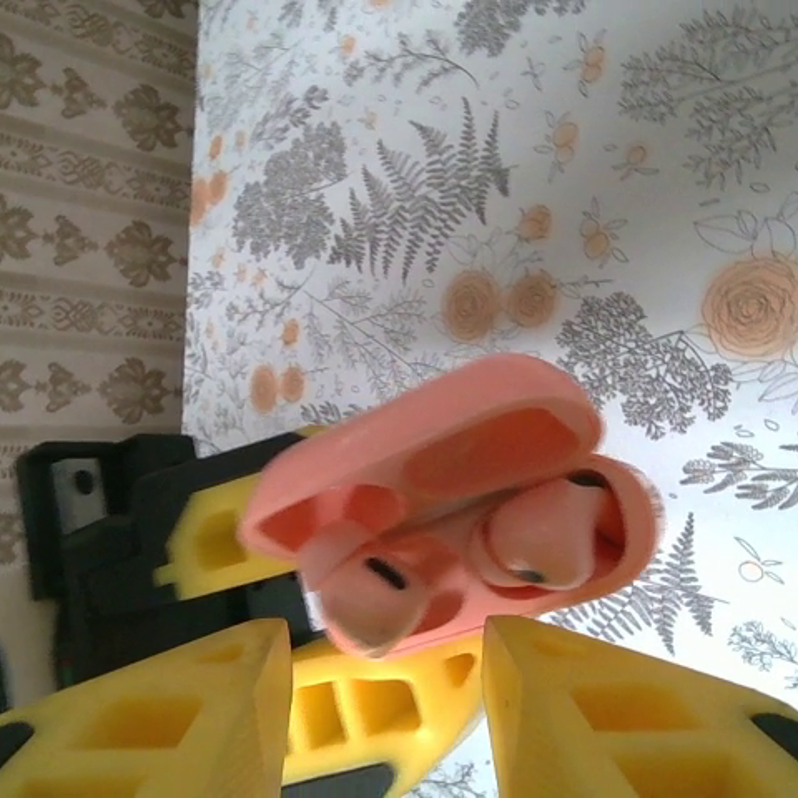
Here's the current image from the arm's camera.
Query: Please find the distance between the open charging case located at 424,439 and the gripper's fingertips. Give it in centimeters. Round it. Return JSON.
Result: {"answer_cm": 3}
